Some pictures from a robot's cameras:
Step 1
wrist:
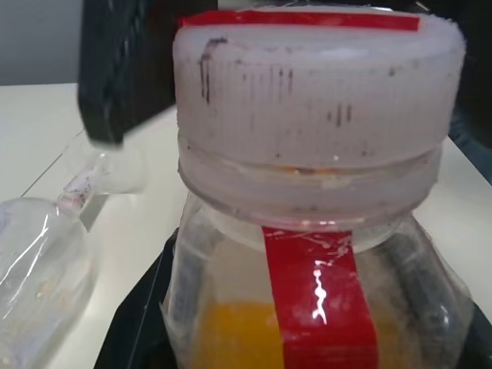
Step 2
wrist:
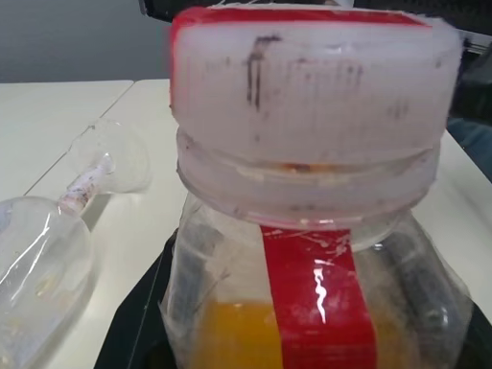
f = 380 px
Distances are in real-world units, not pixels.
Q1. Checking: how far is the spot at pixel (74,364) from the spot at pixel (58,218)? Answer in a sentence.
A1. My estimate is 84 mm.

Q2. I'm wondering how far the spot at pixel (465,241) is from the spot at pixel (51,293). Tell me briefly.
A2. Roughly 269 mm.

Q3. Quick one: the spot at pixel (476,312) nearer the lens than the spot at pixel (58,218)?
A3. yep

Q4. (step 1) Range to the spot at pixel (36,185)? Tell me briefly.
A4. Approximately 343 mm.

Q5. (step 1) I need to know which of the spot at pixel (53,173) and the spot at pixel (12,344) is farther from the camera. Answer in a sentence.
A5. The spot at pixel (53,173) sits farther back.

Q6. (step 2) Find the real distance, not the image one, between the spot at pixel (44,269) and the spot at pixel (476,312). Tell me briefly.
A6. About 228 mm.

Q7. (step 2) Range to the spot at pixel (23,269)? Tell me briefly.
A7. About 216 mm from the camera.

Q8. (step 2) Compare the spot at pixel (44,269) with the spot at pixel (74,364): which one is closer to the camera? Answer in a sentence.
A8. The spot at pixel (74,364) is in front.

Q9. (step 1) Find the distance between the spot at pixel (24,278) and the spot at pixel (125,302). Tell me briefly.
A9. Looks like 185 mm.

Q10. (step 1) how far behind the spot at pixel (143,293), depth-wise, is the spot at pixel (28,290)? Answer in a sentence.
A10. That's about 151 mm.

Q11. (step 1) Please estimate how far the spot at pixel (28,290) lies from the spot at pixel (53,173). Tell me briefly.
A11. Around 170 mm.

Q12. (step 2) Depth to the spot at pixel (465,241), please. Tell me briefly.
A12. Maybe 252 mm.

